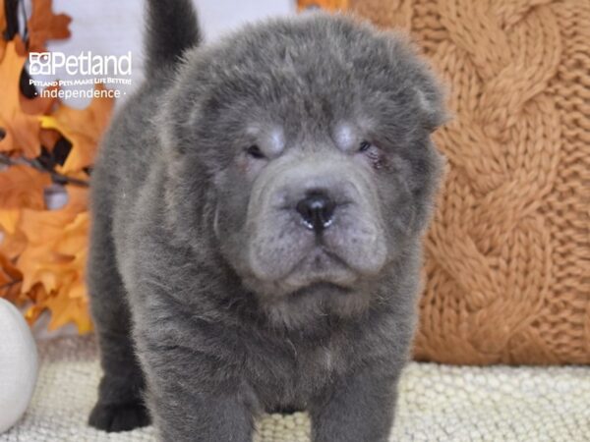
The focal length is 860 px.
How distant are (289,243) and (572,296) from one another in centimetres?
103

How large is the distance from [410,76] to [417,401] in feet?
2.71

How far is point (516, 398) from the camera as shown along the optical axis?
189 centimetres

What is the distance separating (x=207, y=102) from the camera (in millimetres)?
1300

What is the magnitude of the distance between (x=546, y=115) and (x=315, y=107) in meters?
0.86

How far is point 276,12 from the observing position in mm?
2420

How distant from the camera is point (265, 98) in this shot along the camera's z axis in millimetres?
1255

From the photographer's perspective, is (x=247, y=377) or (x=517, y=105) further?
(x=517, y=105)

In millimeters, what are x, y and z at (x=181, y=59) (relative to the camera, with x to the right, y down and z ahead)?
(-227, -323, 1719)

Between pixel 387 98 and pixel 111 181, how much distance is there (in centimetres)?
72

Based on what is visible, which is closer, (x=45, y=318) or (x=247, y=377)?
(x=247, y=377)

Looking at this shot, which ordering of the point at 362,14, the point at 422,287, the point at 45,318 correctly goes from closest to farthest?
the point at 422,287
the point at 362,14
the point at 45,318

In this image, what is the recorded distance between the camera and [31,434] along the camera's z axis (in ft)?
5.74

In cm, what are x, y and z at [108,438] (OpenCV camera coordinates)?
(-37, 44, 172)

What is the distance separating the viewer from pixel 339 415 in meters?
1.41

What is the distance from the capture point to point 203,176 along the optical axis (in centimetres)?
131

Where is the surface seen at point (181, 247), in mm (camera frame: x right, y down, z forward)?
(-177, 41, 1339)

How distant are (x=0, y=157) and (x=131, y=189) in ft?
2.60

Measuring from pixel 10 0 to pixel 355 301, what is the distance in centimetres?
148

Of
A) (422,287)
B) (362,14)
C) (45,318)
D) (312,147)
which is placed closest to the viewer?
(312,147)

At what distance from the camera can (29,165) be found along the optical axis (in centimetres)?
227

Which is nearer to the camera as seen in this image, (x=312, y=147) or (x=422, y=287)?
(x=312, y=147)

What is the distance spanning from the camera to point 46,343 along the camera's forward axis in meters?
2.38
